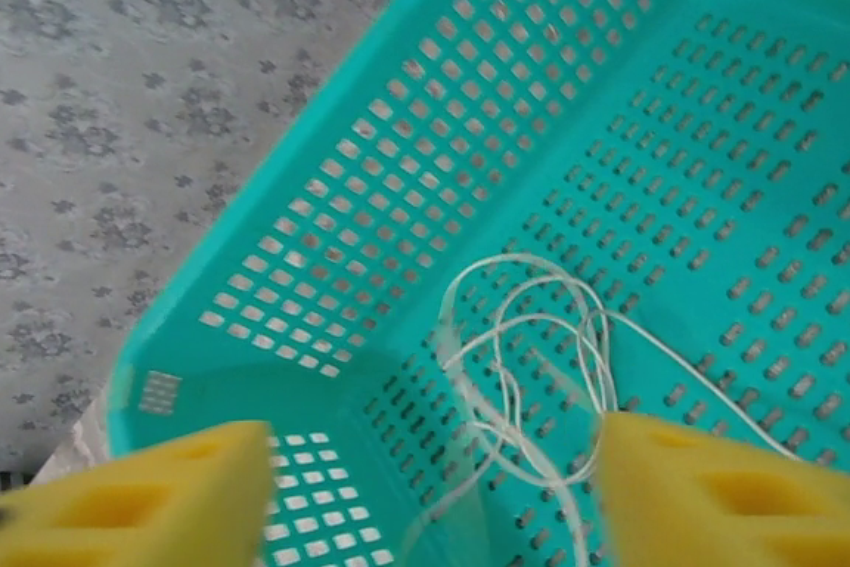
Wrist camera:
Operator: How far ahead of your fingertips is the teal basket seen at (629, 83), counting only the way the gripper faces? A rough figure will do. Write numbers in words.
Robot: Twenty centimetres.
Operator: Give me the side offset to the teal basket, measured from the fingertips. A rough figure will do. Write numbers in words.
Robot: Ten centimetres to the right.
Operator: Teleop question: on the wrist feed, do I drive up or down to aim at the teal basket?
Robot: Up.
